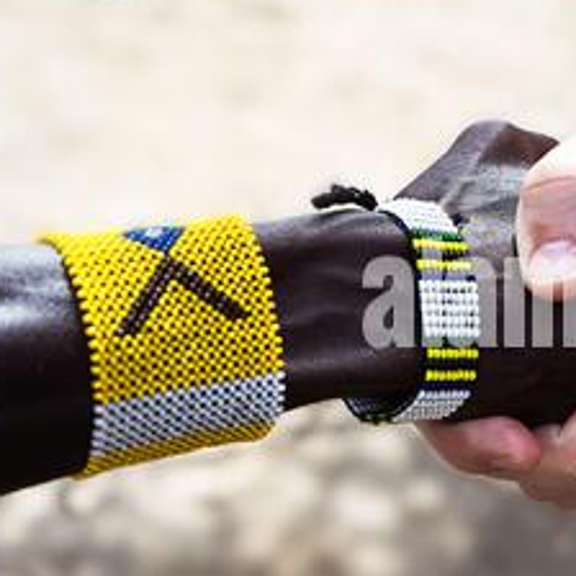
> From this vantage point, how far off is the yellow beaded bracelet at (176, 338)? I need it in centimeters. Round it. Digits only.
84
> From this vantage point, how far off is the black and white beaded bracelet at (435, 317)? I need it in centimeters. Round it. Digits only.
88
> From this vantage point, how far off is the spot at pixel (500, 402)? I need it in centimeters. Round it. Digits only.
91
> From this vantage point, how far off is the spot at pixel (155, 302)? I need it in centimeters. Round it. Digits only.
83
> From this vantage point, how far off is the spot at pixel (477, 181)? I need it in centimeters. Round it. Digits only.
93
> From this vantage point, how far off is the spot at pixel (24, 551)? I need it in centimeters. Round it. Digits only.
124
